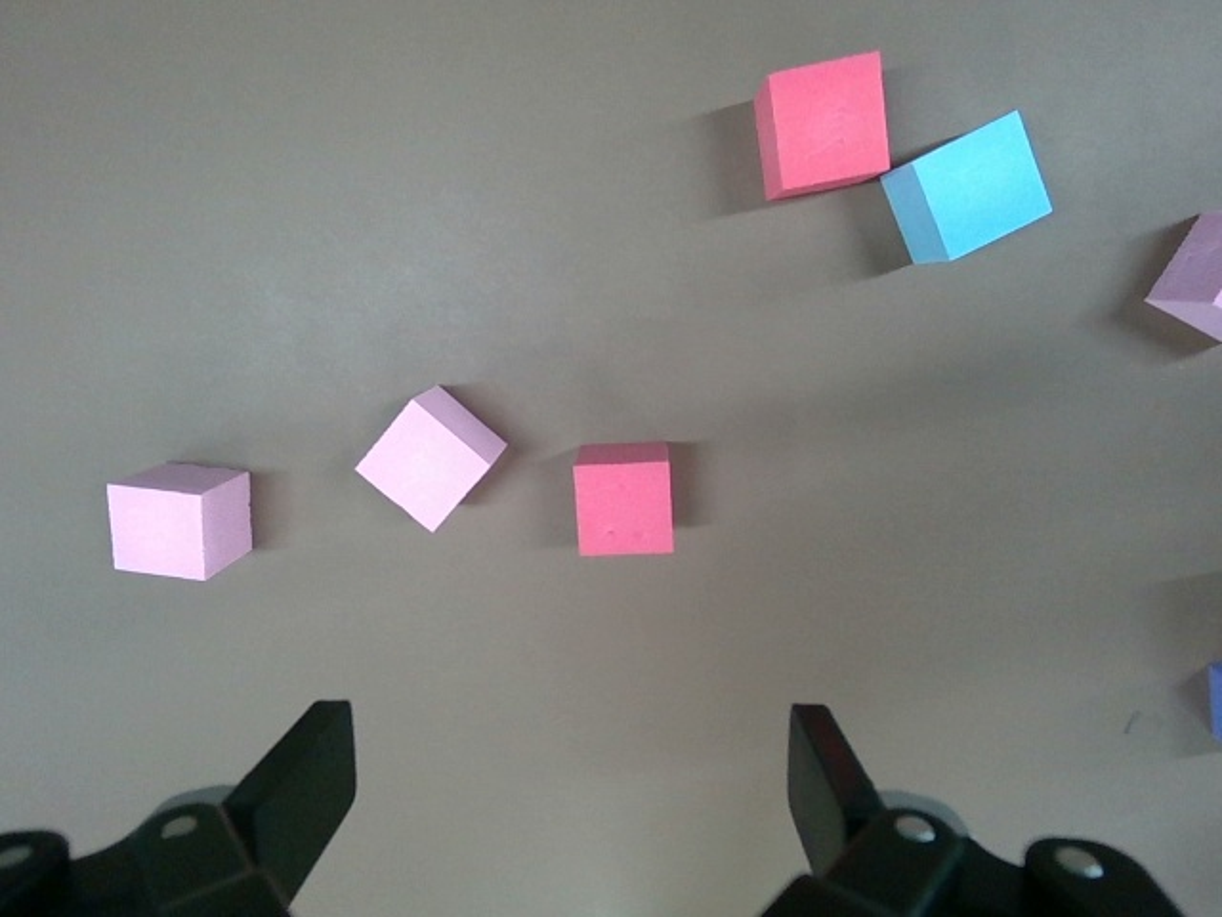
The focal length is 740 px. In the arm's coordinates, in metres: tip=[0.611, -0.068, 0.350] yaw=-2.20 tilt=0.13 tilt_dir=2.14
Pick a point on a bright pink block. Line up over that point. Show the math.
Bright pink block: pixel (621, 478)
Where the gripper would land: (622, 467)
Gap right in the image ≈ 0.000 m
Gap up in the image ≈ -0.006 m
Image right, in the arm's axes = (cos(yaw), sin(yaw)) = (cos(-2.20), sin(-2.20)) = (-0.589, -0.808)
Image up, in the arm's axes = (-sin(yaw), cos(yaw)) = (0.808, -0.589)
Move = gap right × image right + gap up × image up = 0.000 × (-0.589, -0.808) + (-0.006) × (0.808, -0.589) = (-0.005, 0.004) m
Goal = tip + move = (0.611, -0.068) + (-0.005, 0.004) = (0.606, -0.064) m
Length of the move = √((-0.005)² + 0.004²) = 0.006 m
Lined up before the move (within 0.02 m)? 0.006 < 0.02, so yes
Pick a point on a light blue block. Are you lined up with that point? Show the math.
Light blue block: pixel (969, 191)
Where the gripper would land: (622, 467)
Gap right in the image ≈ 0.196 m
Gap up in the image ≈ 0.155 m
Image right, in the arm's axes = (cos(yaw), sin(yaw)) = (cos(-2.20), sin(-2.20)) = (-0.589, -0.808)
Image up, in the arm's axes = (-sin(yaw), cos(yaw)) = (0.808, -0.589)
Move = gap right × image right + gap up × image up = 0.196 × (-0.589, -0.808) + 0.155 × (0.808, -0.589) = (0.010, -0.250) m
Goal = tip + move = (0.611, -0.068) + (0.010, -0.250) = (0.621, -0.318) m
Length of the move = √(0.010² + (-0.250)²) = 0.250 m
Lined up (within 0.02 m)? 0.250 ≥ 0.02, so no
